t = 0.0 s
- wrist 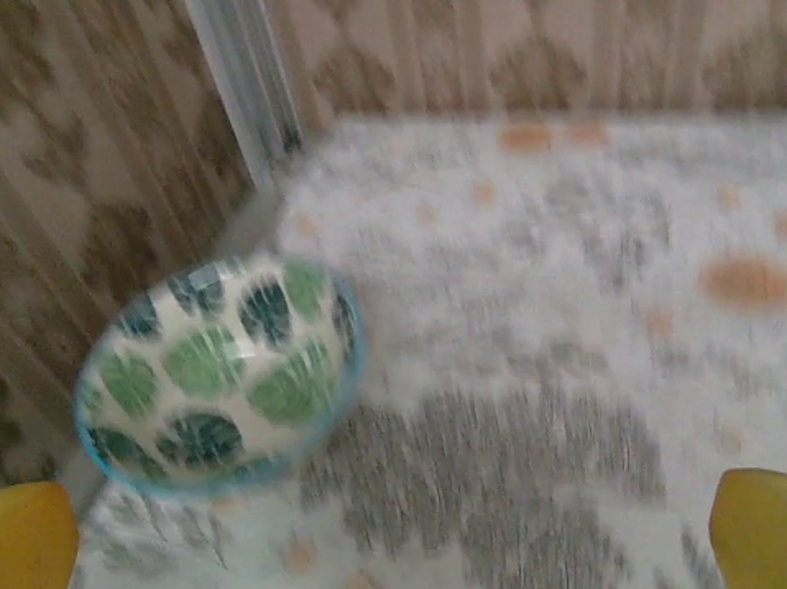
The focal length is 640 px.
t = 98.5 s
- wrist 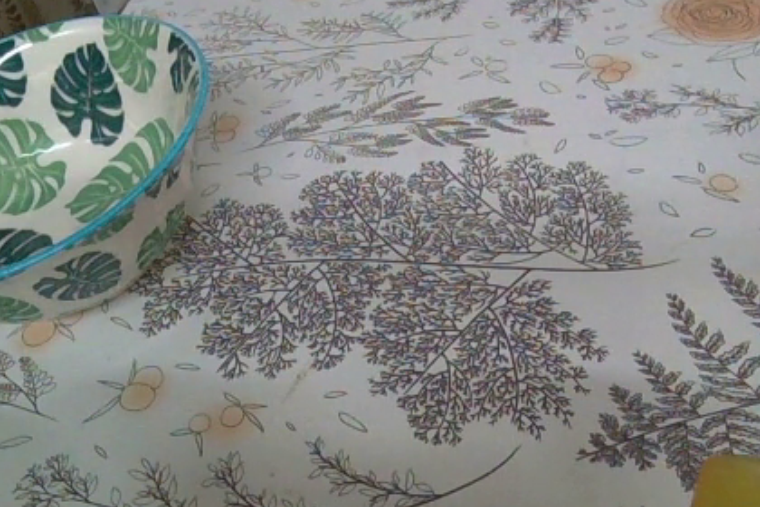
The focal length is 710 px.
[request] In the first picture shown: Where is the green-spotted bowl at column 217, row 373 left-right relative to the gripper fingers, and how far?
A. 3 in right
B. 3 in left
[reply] B
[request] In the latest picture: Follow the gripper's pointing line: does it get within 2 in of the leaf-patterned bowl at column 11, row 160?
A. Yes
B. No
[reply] B
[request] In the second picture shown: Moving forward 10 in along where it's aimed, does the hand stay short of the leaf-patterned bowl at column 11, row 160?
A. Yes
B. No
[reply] B
